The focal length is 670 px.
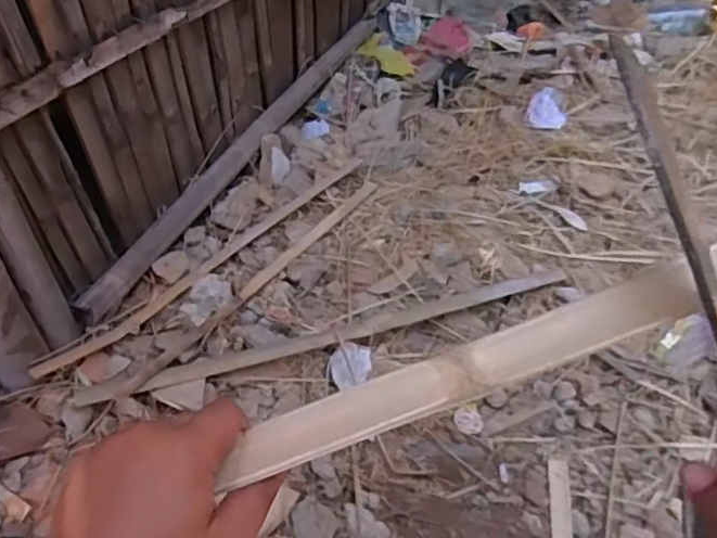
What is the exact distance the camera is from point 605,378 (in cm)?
97.7

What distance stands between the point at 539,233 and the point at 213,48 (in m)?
0.596

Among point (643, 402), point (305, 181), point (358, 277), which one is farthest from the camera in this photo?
point (305, 181)

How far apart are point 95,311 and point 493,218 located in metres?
0.640

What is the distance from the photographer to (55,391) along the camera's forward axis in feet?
2.783

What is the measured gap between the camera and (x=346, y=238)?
43.29 inches

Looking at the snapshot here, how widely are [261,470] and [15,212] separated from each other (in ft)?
1.776

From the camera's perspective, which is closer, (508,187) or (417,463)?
(417,463)

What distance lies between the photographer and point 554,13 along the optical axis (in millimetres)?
1548

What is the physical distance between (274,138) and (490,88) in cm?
44.8

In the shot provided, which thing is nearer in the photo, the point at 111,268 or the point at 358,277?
the point at 111,268

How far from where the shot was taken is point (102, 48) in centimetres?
81.3

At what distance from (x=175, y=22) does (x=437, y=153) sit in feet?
1.731

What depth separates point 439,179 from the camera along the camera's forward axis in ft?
3.862

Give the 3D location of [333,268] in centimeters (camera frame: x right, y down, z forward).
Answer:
(-4.3, -0.2, 106.2)

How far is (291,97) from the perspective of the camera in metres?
1.279

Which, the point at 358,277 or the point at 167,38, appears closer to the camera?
the point at 167,38

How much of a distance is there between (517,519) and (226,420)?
0.605m

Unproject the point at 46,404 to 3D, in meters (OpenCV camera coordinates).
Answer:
(-0.407, 0.177, 0.835)

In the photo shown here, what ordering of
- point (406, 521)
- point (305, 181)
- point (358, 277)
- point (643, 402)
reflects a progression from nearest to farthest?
point (406, 521), point (643, 402), point (358, 277), point (305, 181)

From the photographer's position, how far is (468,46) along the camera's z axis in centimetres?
144.8

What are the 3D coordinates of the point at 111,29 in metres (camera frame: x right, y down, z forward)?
(-0.326, -0.317, 0.827)

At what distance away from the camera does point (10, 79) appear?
0.708 m
